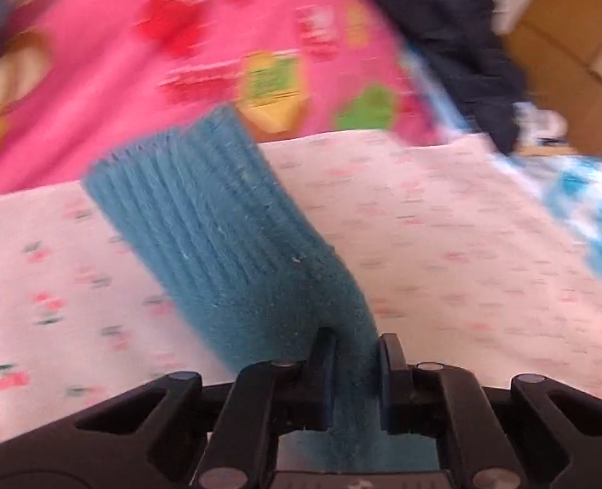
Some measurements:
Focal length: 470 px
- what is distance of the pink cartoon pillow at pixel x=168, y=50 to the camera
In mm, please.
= 256
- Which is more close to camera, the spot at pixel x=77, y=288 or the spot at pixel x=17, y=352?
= spot at pixel x=17, y=352
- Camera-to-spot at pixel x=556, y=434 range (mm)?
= 65
